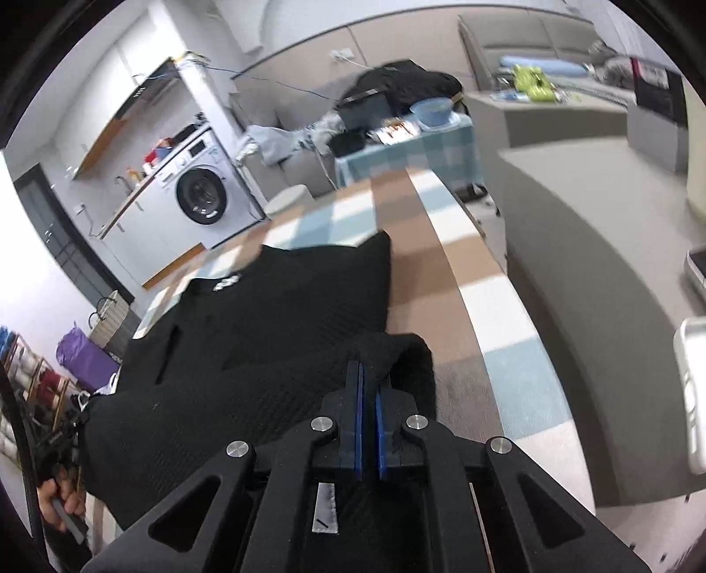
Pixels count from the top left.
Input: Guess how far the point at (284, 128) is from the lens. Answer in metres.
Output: About 2.11 meters.
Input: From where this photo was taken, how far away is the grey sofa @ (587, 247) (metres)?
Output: Looks like 0.15 meters.
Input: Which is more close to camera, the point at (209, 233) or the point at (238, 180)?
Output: It's the point at (238, 180).
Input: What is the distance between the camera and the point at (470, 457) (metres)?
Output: I'd say 0.06 meters.
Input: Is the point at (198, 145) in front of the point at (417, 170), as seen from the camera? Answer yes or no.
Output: no
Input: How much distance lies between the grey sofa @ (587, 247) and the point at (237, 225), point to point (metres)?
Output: Roughly 2.55 meters in a straight line.
